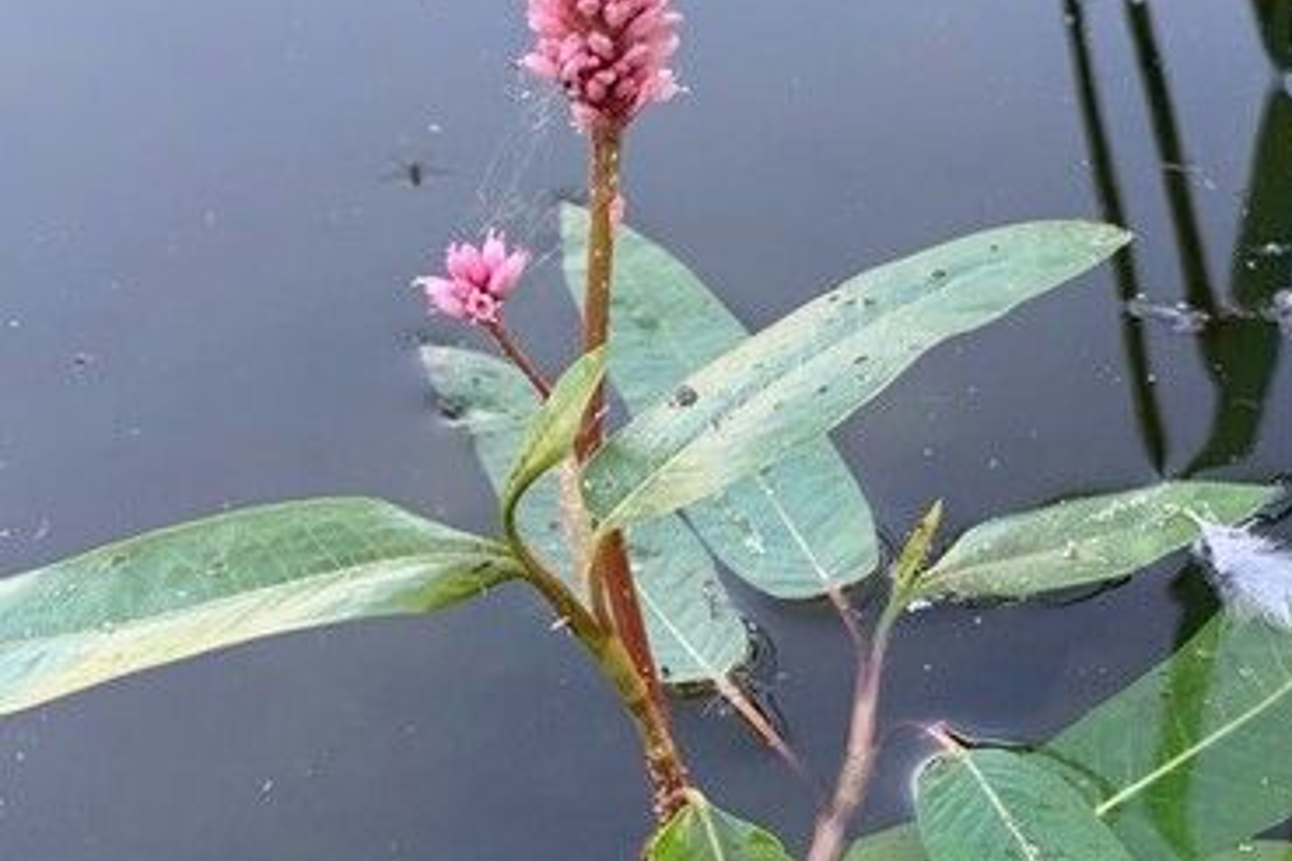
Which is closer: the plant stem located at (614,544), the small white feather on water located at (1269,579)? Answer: The plant stem
